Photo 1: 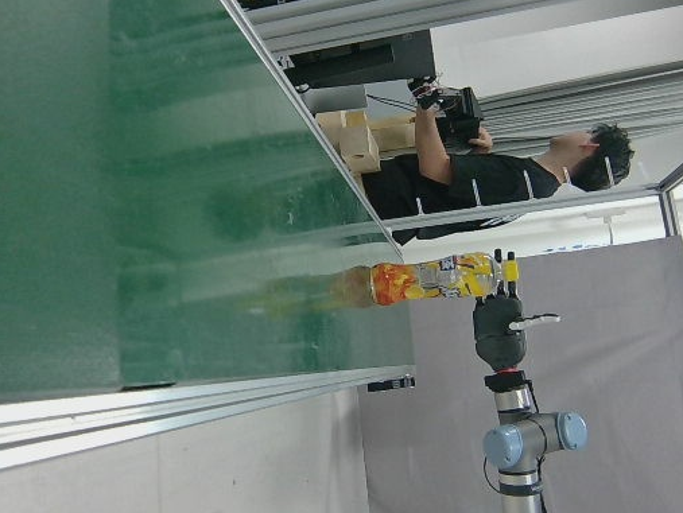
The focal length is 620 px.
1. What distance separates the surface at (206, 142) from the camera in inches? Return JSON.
{"answer_in": 13.1}
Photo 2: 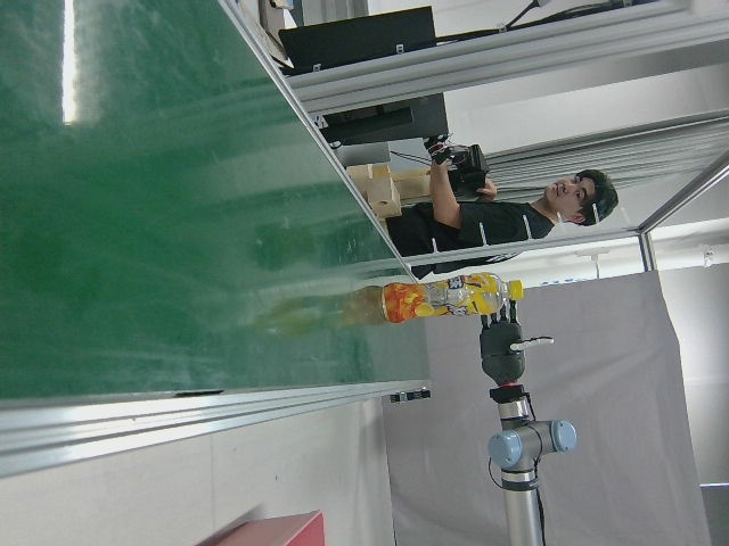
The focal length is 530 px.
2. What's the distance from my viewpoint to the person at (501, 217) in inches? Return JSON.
{"answer_in": 75.8}
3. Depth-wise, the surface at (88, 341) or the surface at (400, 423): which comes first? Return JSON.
{"answer": "surface at (88, 341)"}
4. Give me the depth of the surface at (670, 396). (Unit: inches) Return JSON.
{"answer_in": 61.8}
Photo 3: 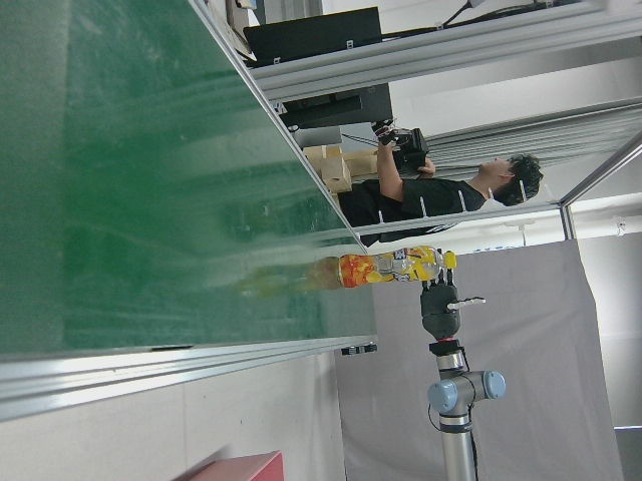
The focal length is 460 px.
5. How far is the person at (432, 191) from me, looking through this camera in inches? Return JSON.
{"answer_in": 76.5}
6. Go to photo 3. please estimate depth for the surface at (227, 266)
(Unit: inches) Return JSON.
{"answer_in": 12.8}
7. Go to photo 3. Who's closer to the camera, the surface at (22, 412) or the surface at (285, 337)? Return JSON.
{"answer": "surface at (22, 412)"}
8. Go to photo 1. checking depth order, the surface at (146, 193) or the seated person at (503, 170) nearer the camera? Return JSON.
{"answer": "surface at (146, 193)"}
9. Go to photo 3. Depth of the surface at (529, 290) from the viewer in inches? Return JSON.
{"answer_in": 65.0}
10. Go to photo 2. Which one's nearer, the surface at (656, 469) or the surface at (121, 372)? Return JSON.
{"answer": "surface at (121, 372)"}
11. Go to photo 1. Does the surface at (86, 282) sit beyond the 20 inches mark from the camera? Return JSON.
{"answer": false}
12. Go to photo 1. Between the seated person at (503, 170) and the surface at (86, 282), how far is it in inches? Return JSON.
{"answer_in": 72.7}
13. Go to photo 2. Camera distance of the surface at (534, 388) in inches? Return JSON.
{"answer_in": 65.7}
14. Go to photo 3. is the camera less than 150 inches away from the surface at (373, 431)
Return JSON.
{"answer": true}
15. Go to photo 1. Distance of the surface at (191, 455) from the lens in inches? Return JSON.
{"answer_in": 29.1}
